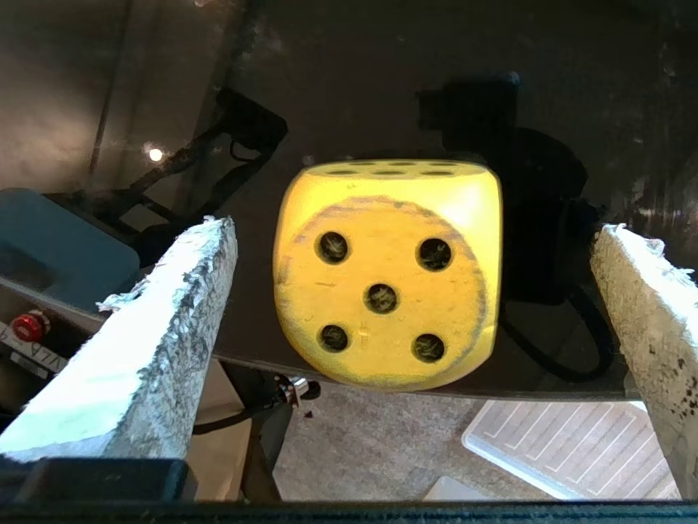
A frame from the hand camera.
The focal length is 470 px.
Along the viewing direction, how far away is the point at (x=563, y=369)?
About 15.8 cm
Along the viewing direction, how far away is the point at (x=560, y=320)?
About 15.4 cm
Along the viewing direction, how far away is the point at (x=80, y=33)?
About 16.6 cm
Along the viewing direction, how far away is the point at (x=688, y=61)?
About 12.6 cm
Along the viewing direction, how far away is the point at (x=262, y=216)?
About 16.9 cm
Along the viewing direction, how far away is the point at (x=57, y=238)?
About 19.0 cm
